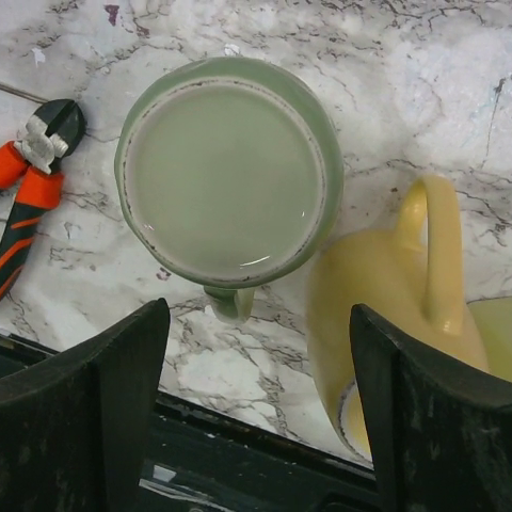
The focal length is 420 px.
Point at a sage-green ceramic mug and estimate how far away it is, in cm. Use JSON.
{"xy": [227, 176], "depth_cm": 14.2}
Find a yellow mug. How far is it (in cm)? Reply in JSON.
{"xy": [398, 309], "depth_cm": 15.9}
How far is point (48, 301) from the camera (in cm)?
26.7
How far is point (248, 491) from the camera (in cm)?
31.1
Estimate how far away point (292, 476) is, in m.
0.303
